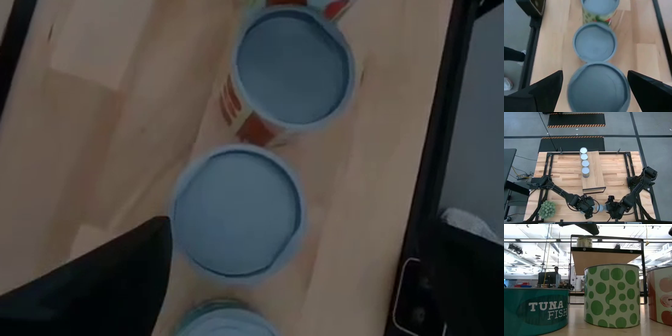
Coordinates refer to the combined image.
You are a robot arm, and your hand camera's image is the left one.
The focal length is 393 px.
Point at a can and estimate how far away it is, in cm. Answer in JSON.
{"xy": [237, 212], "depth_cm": 18.8}
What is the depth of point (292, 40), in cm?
20.4
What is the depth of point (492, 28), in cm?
138.3
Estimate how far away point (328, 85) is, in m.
0.206
